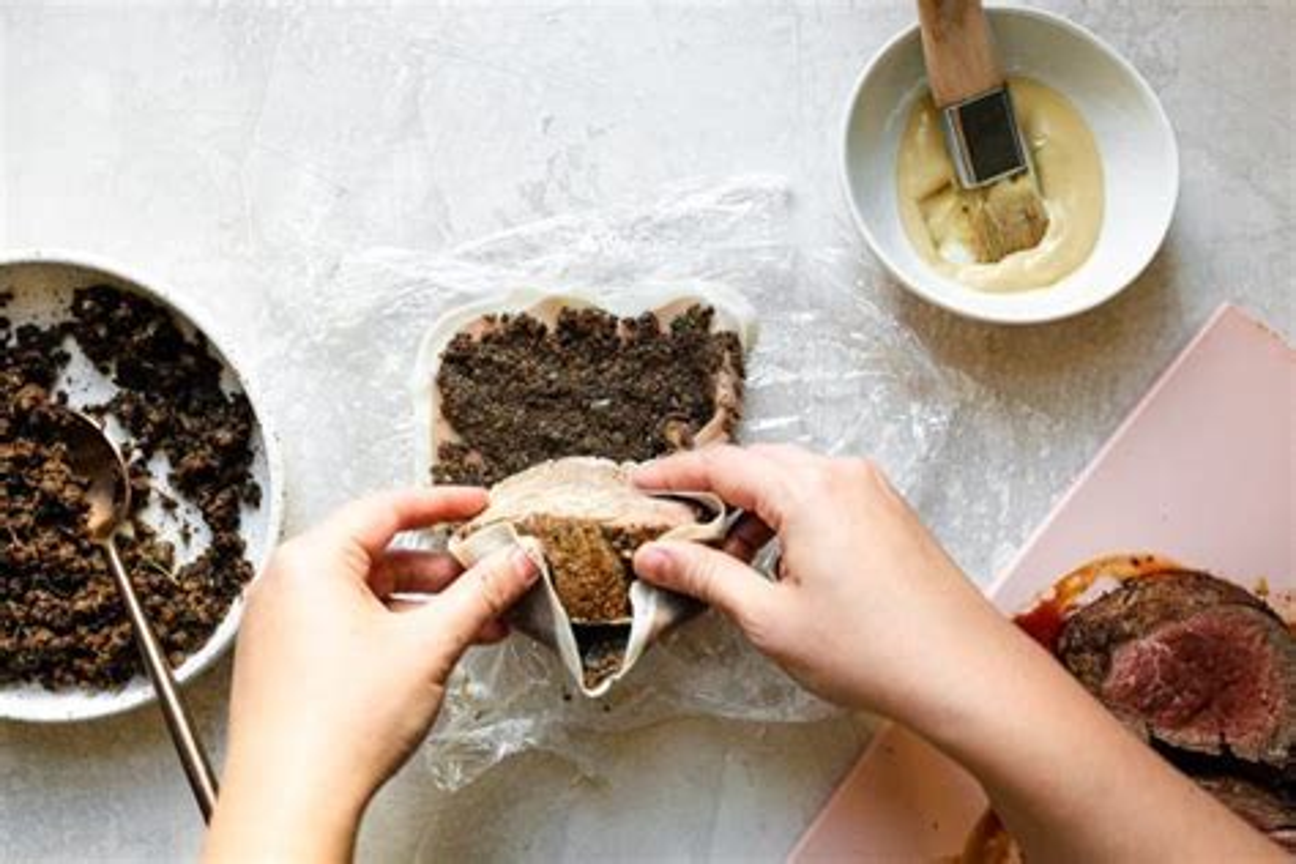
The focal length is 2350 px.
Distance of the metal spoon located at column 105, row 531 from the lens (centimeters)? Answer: Roughly 117.8 cm.
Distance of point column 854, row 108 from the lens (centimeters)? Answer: Roughly 119.3 cm.
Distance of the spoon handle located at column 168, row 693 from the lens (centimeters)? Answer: Roughly 112.1 cm.
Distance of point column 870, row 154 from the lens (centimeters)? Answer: Roughly 121.0 cm.
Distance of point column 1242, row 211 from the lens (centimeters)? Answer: Roughly 124.3 cm.
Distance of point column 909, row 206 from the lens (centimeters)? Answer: Roughly 121.7 cm.
